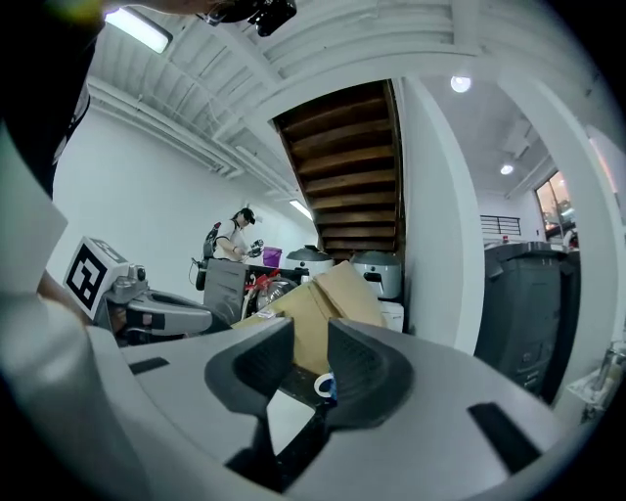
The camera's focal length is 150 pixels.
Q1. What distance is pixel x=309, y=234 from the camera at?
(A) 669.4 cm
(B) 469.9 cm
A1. B

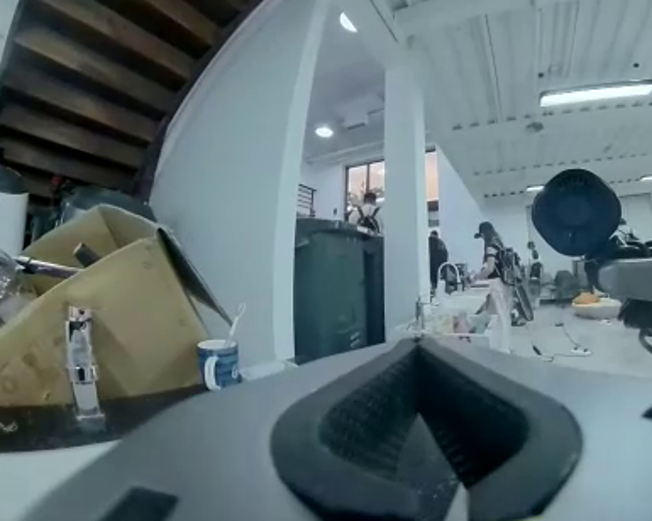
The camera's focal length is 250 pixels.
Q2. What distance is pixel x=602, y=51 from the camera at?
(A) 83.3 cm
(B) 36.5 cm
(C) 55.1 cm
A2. A

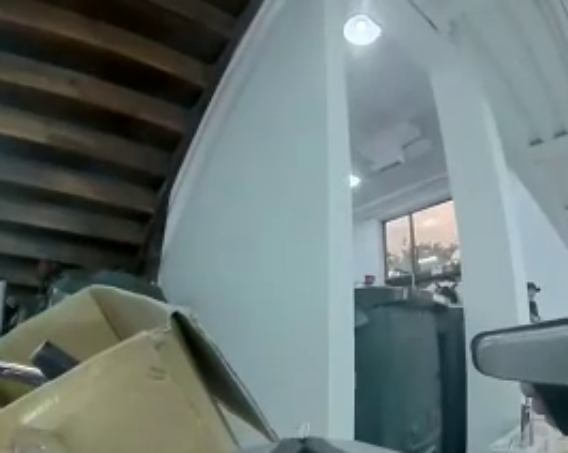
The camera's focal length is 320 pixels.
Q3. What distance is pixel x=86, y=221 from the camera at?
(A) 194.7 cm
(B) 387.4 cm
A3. A

